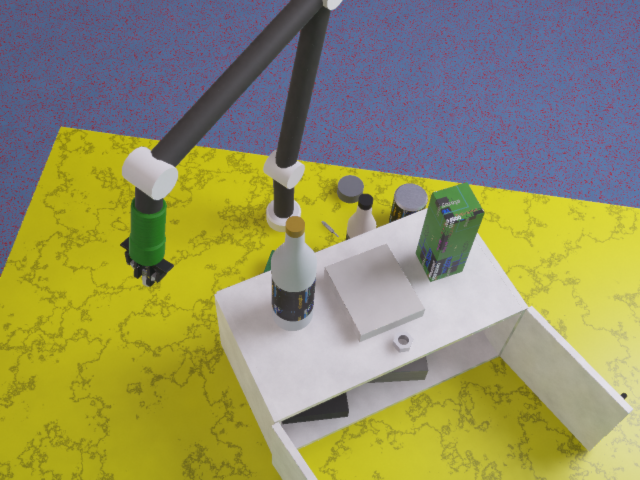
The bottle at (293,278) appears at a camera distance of 1.34 metres.
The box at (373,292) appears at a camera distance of 1.52 metres.
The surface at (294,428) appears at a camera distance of 1.62 metres.
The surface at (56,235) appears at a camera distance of 1.85 metres.
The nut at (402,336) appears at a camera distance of 1.50 metres.
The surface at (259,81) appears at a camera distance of 3.22 metres.
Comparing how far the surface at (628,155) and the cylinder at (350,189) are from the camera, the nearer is the cylinder at (350,189).
